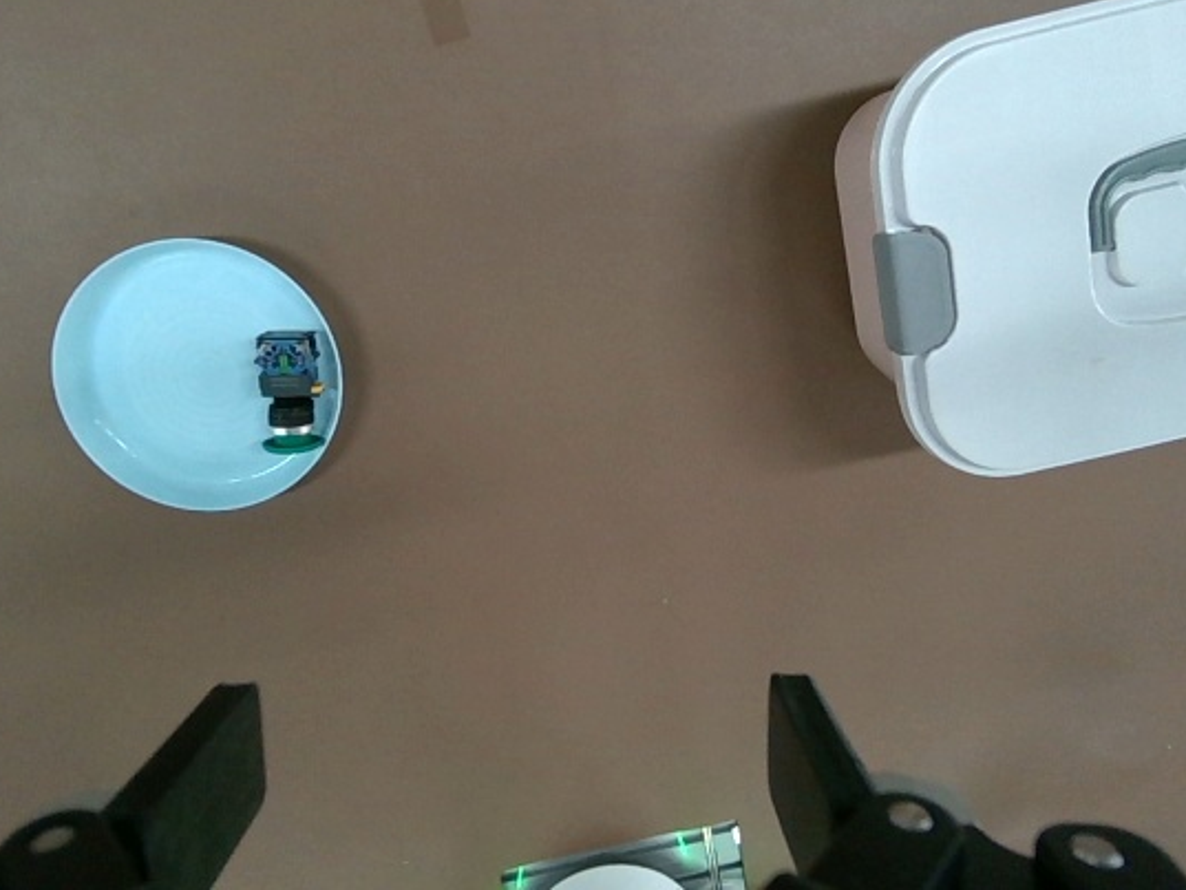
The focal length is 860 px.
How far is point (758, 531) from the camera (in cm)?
62.9
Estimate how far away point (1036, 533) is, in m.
0.645
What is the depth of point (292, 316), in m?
0.563
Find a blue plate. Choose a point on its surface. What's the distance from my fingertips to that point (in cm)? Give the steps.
Where the fingertips would meet: at (520, 693), depth ≈ 16.4 cm
Blue plate: at (162, 405), depth ≈ 57.6 cm
Ahead = object depth - fingertip depth = 57.6 - 16.4 = 41.2 cm
Right of the fingertips ≈ -26.8 cm
Down from the fingertips ≈ -3.8 cm
Straight-line distance = sqrt(ahead^2 + right^2 + down^2) = sqrt(41.2^2 + (-26.8)^2 + (-3.8)^2) = 49.3 cm
